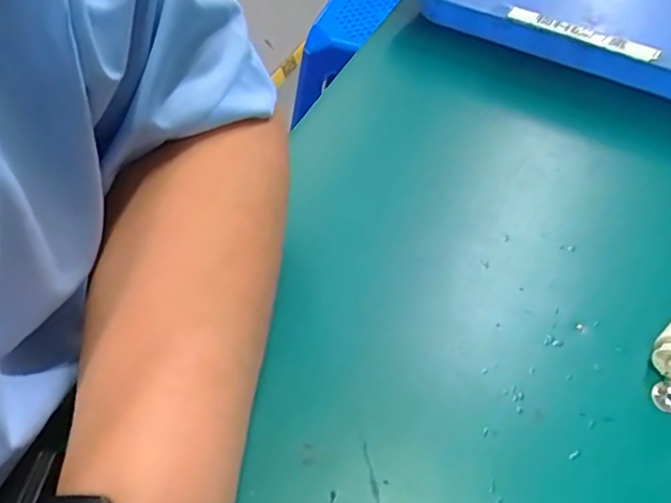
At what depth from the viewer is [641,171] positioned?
0.382 meters

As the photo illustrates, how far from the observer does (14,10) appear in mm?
168

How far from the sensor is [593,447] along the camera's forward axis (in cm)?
26.9

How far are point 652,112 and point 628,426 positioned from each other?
0.242 meters

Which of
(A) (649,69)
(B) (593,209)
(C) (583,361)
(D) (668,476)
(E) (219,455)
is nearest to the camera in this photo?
(E) (219,455)

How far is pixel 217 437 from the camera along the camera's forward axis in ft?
0.681

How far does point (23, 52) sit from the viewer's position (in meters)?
0.177

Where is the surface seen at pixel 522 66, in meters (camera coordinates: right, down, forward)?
(0.141, -0.141, 0.452)

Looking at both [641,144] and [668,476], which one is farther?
[641,144]

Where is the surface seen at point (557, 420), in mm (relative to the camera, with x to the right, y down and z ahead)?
(102, 78, 275)

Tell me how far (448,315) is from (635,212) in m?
0.136

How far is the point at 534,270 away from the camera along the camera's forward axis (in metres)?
0.323

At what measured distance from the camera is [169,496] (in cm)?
18.8

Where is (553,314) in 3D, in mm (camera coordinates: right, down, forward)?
(112, 32, 308)

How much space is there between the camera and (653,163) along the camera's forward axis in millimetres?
390

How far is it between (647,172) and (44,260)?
0.353 m

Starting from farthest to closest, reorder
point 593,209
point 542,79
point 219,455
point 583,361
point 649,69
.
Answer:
point 542,79
point 649,69
point 593,209
point 583,361
point 219,455

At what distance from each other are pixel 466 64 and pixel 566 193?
16.0 cm

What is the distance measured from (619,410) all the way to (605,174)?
162 millimetres

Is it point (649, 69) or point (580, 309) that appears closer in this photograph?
point (580, 309)

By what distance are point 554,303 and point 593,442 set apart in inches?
2.83

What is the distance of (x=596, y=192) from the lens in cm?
36.7
